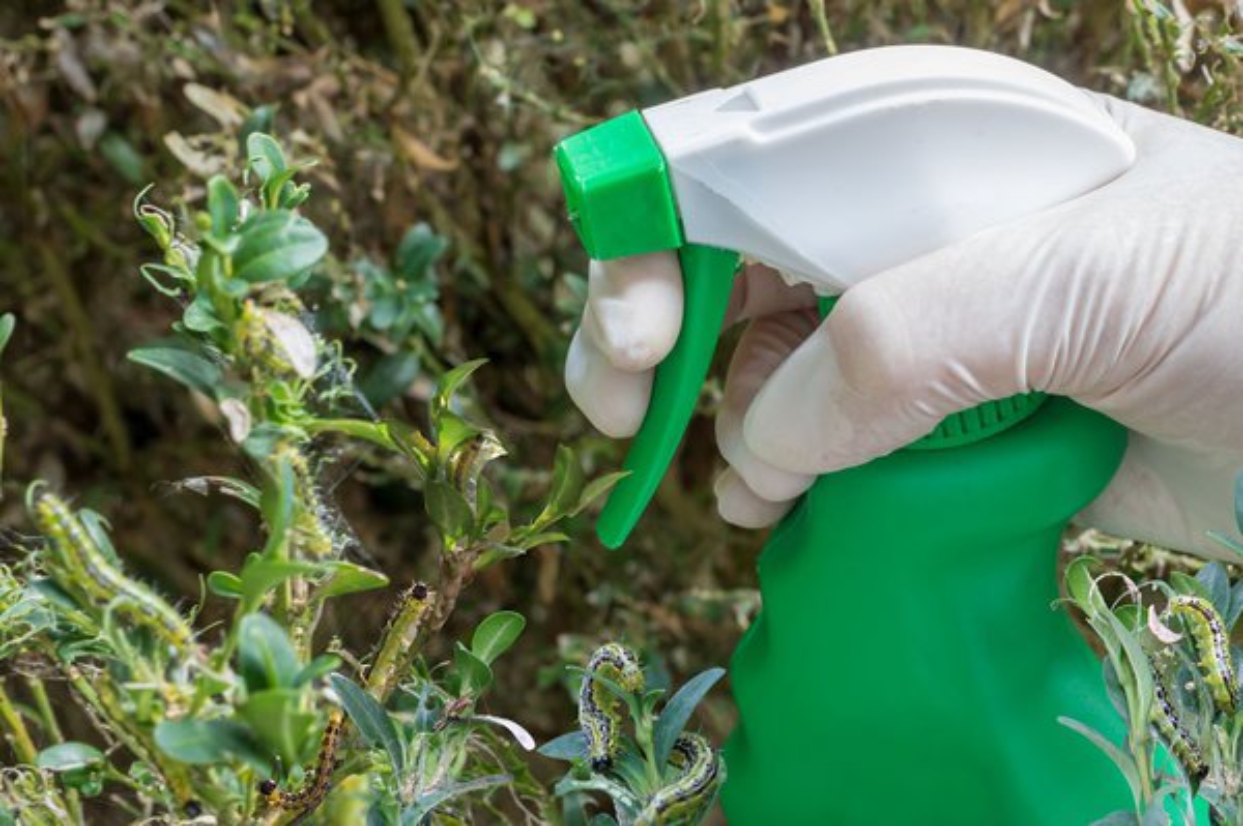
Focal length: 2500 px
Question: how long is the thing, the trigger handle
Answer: 6.2 cm.

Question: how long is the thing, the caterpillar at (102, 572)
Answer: 3.4 cm.

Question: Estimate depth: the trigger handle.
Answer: 49.1 cm.

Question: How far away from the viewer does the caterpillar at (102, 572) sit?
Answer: 40.4 cm.

